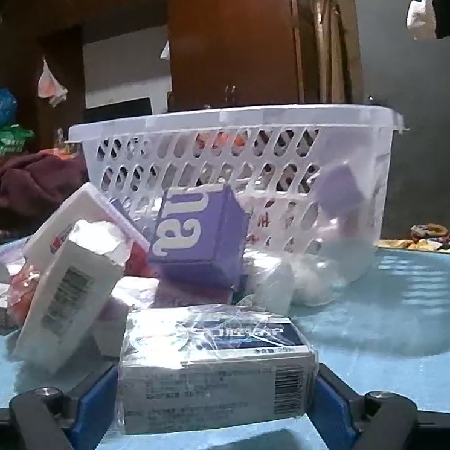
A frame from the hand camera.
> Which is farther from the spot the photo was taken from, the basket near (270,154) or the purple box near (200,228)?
The basket
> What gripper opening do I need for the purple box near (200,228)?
4.8 centimetres
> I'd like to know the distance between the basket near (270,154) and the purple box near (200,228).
10.5 centimetres
